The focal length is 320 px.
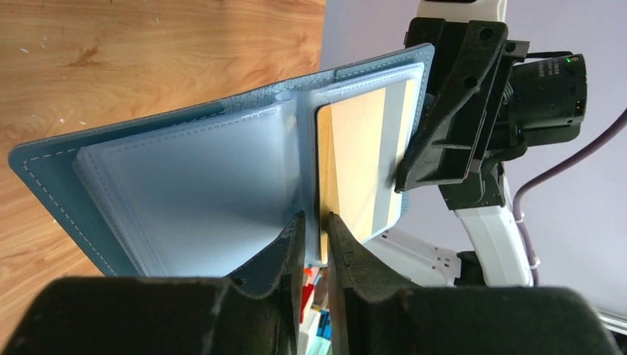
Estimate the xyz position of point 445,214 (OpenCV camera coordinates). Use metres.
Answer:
(0.301, 0.080, 0.762)

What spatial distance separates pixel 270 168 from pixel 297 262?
47mm

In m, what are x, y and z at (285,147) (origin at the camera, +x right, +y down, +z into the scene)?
(-0.013, -0.013, 0.122)

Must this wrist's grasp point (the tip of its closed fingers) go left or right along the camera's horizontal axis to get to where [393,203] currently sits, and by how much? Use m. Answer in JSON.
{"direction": "right", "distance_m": 0.044}

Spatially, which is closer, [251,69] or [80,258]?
[80,258]

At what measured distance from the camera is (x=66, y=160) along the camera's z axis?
8.6 cm

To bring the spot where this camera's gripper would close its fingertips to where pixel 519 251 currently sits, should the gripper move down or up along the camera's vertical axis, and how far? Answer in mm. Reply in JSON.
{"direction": "down", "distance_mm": 70}

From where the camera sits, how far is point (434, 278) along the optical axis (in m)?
0.471

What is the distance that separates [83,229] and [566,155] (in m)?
0.780

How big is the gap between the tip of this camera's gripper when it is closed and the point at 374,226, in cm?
4.7

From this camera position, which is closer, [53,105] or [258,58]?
[53,105]

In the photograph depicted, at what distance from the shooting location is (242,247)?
0.135m

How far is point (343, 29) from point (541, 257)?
68.7cm

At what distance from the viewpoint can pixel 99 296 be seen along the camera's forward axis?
0.107 ft

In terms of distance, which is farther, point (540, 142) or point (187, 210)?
point (540, 142)

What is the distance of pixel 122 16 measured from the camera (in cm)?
23.4

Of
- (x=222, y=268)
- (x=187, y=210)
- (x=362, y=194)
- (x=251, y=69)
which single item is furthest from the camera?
(x=251, y=69)

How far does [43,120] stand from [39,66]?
33mm

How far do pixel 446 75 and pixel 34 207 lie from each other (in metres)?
0.286

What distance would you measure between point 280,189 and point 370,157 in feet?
0.154

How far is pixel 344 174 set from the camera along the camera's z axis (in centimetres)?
14.6

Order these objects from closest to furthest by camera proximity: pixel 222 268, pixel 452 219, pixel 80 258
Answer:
1. pixel 222 268
2. pixel 80 258
3. pixel 452 219

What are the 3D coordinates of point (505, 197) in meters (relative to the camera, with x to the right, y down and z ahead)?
(0.203, 0.018, 0.347)

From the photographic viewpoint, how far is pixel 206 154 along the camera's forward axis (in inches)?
4.17

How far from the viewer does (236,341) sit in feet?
0.112

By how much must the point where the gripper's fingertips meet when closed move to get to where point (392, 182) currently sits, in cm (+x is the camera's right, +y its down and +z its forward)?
(4.0, -1.7, 2.2)

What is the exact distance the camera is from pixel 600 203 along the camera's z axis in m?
0.653
